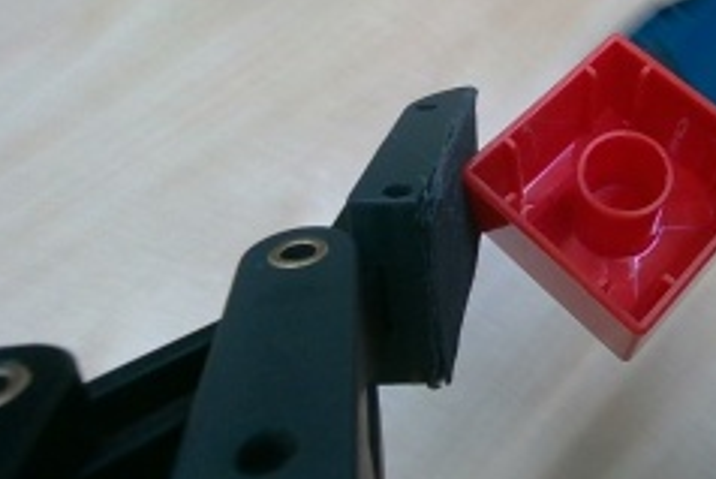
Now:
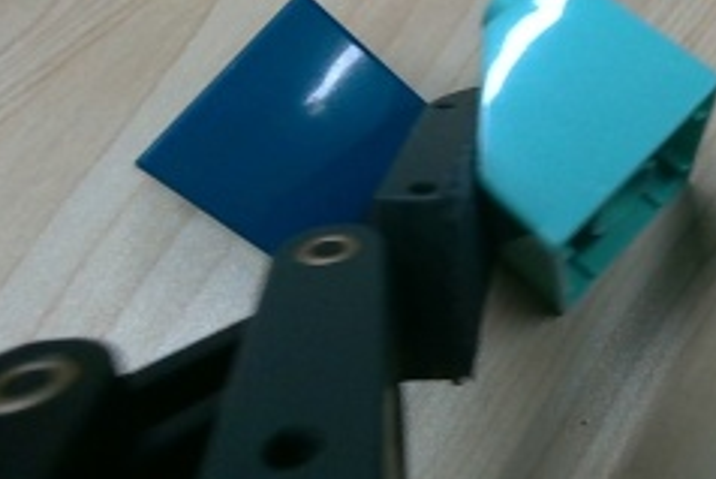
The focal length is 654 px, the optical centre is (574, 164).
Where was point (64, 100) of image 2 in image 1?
[518, 27]
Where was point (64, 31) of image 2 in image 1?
out of view
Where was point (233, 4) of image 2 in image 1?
out of view
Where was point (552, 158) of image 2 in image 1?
out of view
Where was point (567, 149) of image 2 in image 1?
out of view
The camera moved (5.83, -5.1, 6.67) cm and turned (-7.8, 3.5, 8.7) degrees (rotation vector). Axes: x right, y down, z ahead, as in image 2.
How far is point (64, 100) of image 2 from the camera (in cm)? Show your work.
Match in image 1: (518, 27)
Lens distortion: small
With the camera's turn undone = (518, 27) rotated by (7.8, -3.5, -8.7) degrees = (447, -57)
Shift in x = 447 − 64 = 383 px
Pixels from centre = 447 − 574 = -127 px
Depth = (focal length × move right − pixels from centre × move ahead) ÷ shift = (654 × 5.83 − (-127) × 6.67) ÷ 383 = (3812.82 − (-847.09)) ÷ 383 = 4659.91 ÷ 383 = 12.2 cm
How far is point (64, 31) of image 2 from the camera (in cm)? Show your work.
Match in image 1: out of view, so can't triangulate
Depth ≈ 12.7 cm
